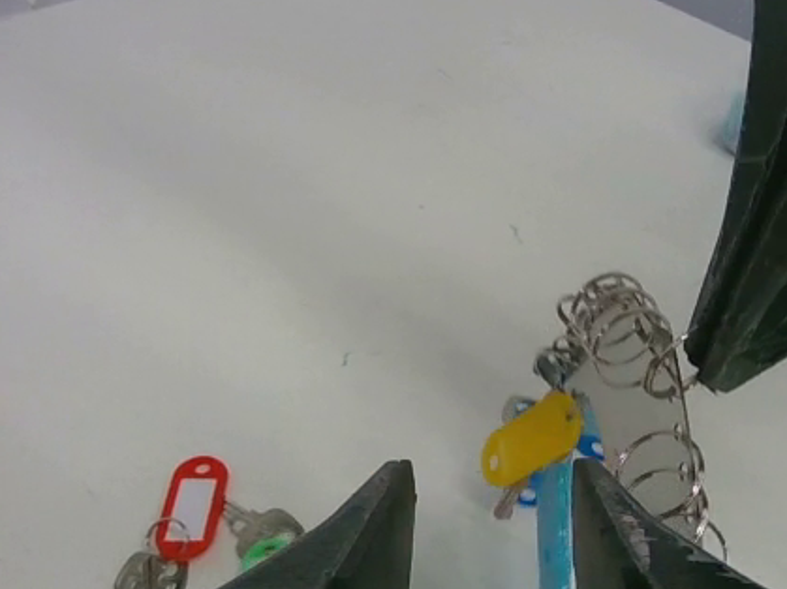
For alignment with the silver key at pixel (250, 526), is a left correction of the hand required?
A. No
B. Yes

B. Yes

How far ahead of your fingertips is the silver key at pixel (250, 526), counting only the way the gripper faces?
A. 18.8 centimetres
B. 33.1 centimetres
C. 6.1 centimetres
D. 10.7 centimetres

C. 6.1 centimetres

